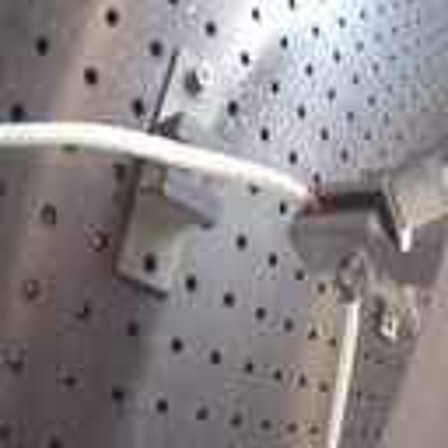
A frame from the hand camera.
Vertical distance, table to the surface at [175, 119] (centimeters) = 2.4
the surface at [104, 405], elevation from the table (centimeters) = 0.0
